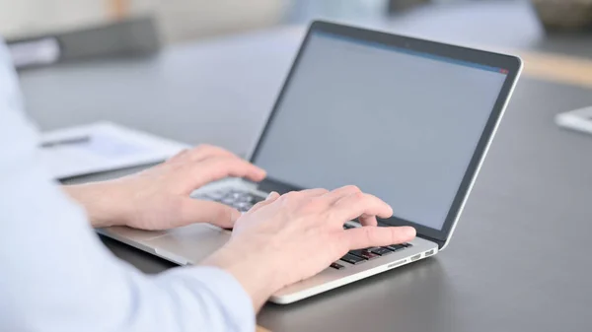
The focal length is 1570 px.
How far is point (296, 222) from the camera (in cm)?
136.2
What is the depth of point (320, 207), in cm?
138.6
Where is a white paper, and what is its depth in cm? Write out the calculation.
Position in the image: (104, 150)
Endpoints: (40, 154), (188, 146)
Span in pixels = √((188 − 40)² + (154 − 146)²) = 148 px
True span ≈ 16.8 cm
Distance = focal length × true span ÷ span in pixels = 1570 × 16.8 ÷ 148 = 178.2 cm
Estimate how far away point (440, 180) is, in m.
1.473
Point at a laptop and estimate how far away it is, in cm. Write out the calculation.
Position in the image: (365, 145)
Endpoints: (155, 254), (519, 59)
Span in pixels = √((519 − 155)² + (254 − 59)²) = 413 px
True span ≈ 40.6 cm
Distance = focal length × true span ÷ span in pixels = 1570 × 40.6 ÷ 413 = 154.3 cm
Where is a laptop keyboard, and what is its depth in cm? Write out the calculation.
Position in the image: (253, 199)
Endpoints: (199, 195), (408, 246)
Span in pixels = √((408 − 199)² + (246 − 195)²) = 215 px
True span ≈ 21.4 cm
Distance = focal length × true span ÷ span in pixels = 1570 × 21.4 ÷ 215 = 156.3 cm
